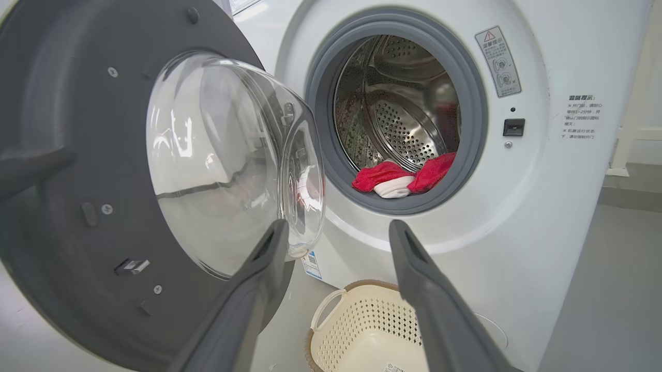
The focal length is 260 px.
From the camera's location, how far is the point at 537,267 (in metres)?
0.346

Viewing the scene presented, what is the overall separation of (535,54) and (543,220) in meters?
0.203

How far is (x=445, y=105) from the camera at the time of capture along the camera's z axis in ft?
2.307

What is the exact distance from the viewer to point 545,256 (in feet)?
1.093

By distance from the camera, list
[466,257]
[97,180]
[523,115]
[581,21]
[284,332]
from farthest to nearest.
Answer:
[284,332], [466,257], [523,115], [581,21], [97,180]

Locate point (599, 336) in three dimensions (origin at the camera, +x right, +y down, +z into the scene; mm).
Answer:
(542, 306, 472)

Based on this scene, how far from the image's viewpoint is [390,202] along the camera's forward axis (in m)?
0.509

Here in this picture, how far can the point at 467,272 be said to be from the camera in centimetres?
42.3

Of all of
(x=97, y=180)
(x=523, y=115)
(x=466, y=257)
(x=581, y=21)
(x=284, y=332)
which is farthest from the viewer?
(x=284, y=332)

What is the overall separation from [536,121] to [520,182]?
81mm

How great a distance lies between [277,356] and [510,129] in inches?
25.42

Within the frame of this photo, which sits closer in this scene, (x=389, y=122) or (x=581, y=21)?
(x=581, y=21)

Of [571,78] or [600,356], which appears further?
[600,356]

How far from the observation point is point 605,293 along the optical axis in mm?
548

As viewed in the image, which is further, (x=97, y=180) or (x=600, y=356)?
(x=600, y=356)

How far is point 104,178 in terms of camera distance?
16.4 cm

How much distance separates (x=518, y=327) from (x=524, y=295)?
0.247ft

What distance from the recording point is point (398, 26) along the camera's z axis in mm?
338

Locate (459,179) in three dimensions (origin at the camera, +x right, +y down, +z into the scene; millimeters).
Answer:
(199, -8, 386)

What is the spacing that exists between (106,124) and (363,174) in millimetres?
452

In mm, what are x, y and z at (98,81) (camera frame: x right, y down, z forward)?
(-160, -71, 169)

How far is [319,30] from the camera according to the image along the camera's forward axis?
1.388ft

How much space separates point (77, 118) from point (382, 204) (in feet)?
1.505
